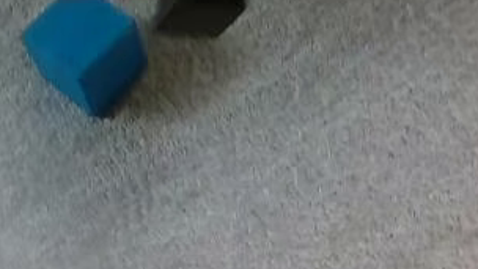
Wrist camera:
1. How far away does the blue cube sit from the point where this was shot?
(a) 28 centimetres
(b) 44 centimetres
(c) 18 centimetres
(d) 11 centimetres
(b)
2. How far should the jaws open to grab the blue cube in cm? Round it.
6 centimetres.
